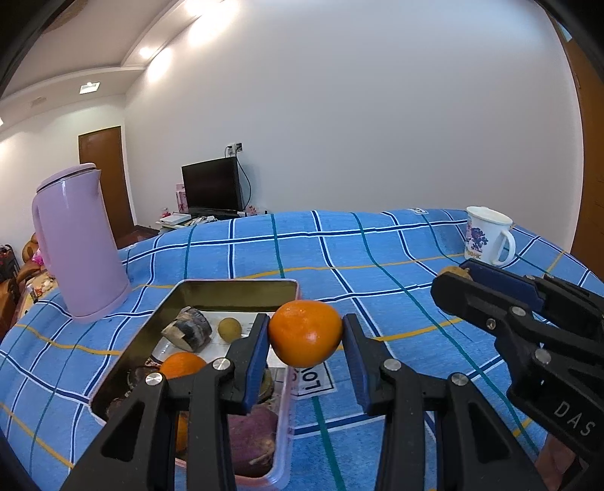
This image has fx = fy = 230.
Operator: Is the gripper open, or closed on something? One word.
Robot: Closed
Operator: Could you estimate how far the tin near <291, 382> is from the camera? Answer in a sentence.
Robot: Looking through the camera, the tin near <291, 382> is about 5.5 inches away.
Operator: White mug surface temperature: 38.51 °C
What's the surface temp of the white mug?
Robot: The white mug's surface temperature is 38.51 °C.
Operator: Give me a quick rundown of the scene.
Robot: A table with a blue checked cloth has an open box of mixed items on it, a tall light purple jug on the left and a white mug with a floral design on the right. A round orange fruit is front and center near the gripper. Behind the table are a plain pale wall, a dark screen and a brown door.
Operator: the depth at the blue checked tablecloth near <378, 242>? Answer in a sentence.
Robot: The distance between the camera and the blue checked tablecloth near <378, 242> comes out to 15.9 inches.
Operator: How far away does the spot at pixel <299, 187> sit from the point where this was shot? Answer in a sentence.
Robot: The z-distance from the camera to the spot at pixel <299, 187> is 62.2 inches.
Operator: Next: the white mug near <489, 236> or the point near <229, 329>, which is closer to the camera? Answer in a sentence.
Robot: Comparing how far the white mug near <489, 236> and the point near <229, 329> are from the camera, the nearer is the point near <229, 329>.
